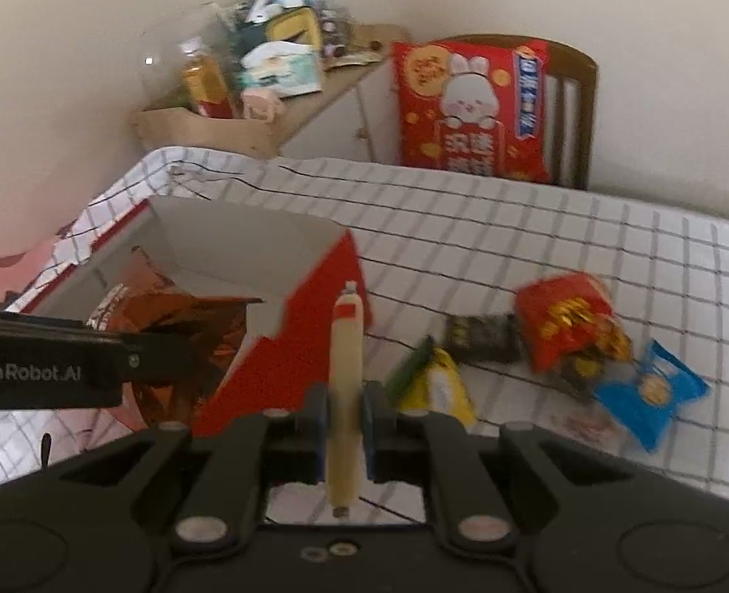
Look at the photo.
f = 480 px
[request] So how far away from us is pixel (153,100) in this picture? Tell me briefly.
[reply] Roughly 30.8 inches from the viewpoint.
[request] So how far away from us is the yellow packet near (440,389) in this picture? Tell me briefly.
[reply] Roughly 13.4 inches from the viewpoint.
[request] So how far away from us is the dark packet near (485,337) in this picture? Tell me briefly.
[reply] Roughly 14.7 inches from the viewpoint.
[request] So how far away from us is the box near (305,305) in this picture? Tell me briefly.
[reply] Roughly 13.7 inches from the viewpoint.
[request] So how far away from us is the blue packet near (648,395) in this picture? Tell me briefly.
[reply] Roughly 11.6 inches from the viewpoint.
